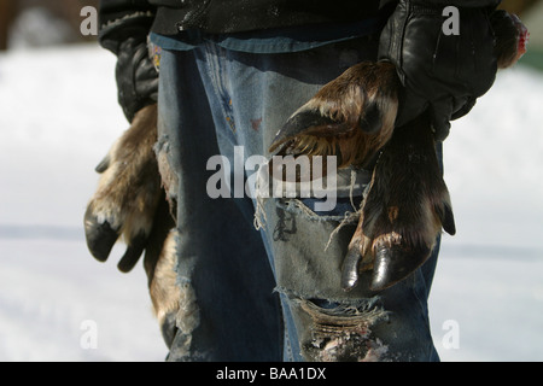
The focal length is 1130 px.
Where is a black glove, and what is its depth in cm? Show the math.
Location: (135, 77)
Endpoints: (133, 118), (134, 37)
Size in the image = √((134 − 133)² + (118 − 37)²) = 81 px
Actual size ≈ 12.0 cm
Distance from the camera = focal length × actual size / size in the image = 1130 × 12.0 / 81 = 167.4 cm
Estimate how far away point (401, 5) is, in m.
1.316
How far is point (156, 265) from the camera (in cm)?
170.3
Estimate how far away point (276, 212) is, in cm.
143.2
